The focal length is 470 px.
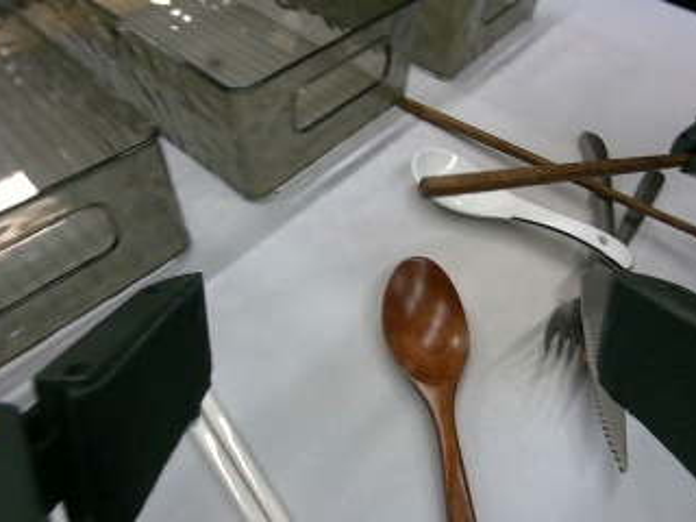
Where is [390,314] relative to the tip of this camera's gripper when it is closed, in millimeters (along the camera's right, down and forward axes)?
(6, 18, 113)

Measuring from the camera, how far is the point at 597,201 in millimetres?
285

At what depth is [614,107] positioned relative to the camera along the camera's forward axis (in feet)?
1.160

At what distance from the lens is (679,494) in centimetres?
19.4

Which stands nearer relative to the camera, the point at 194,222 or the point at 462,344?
the point at 462,344

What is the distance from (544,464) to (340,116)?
8.62 inches

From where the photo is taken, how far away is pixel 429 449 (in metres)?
0.203

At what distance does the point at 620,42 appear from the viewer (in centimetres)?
41.1

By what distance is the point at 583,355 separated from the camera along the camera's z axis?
227mm

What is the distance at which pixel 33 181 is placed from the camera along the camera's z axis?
0.923 feet

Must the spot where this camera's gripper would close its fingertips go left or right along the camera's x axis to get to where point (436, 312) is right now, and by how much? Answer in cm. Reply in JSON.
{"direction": "right", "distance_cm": 2.7}

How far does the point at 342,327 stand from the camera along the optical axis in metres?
0.236

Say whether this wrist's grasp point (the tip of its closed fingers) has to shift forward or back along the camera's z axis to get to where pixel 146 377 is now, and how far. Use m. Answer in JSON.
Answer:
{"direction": "back", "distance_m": 0.042}

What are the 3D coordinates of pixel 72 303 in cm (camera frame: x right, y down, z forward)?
(-12.6, 1.9, 22.0)

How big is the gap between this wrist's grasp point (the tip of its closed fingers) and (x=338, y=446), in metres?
0.116

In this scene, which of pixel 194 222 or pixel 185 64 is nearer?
pixel 185 64

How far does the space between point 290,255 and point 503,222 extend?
0.420ft

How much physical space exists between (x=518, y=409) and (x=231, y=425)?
12.9 cm

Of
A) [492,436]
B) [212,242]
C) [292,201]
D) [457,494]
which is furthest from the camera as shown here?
[292,201]

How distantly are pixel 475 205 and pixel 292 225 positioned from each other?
0.347 feet

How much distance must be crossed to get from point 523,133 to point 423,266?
6.23 inches

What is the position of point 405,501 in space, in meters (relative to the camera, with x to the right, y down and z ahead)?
(0.024, 0.098, 0.191)

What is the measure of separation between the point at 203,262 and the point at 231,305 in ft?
0.106

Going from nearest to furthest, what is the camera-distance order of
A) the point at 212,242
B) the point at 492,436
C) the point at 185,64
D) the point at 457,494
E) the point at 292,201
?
the point at 457,494 < the point at 492,436 < the point at 185,64 < the point at 212,242 < the point at 292,201

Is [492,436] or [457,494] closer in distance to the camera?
[457,494]

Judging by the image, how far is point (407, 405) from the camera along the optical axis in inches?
8.41

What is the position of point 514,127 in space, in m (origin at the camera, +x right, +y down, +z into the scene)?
(0.120, -0.096, 0.334)
